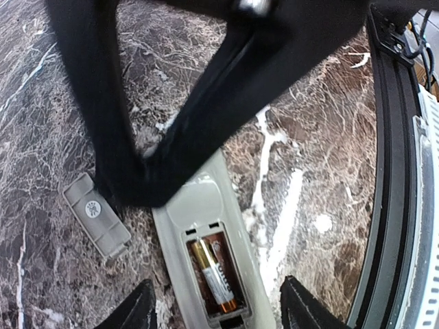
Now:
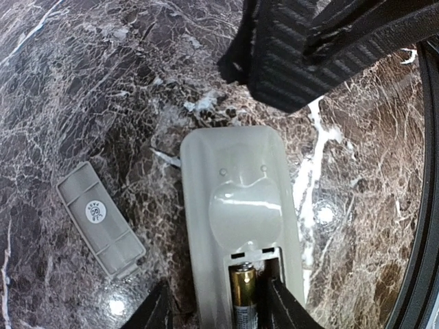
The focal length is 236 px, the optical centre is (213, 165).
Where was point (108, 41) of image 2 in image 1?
hidden
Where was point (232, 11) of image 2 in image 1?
[193, 46]
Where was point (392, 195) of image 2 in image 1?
[341, 182]
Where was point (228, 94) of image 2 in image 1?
hidden
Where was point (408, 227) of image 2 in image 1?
[362, 209]
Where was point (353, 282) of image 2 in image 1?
[309, 259]
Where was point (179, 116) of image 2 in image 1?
[152, 135]
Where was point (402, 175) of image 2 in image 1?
[352, 164]
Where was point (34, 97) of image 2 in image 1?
[41, 126]
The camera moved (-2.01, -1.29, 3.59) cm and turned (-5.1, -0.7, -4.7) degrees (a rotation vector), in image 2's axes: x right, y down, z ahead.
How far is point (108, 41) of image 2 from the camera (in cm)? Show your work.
In image 1: hidden, so can't triangulate
Estimated depth ≈ 13.1 cm
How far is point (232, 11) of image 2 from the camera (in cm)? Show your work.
In image 1: (193, 46)
Lens distortion: too large to triangulate
Estimated depth ≈ 14.6 cm
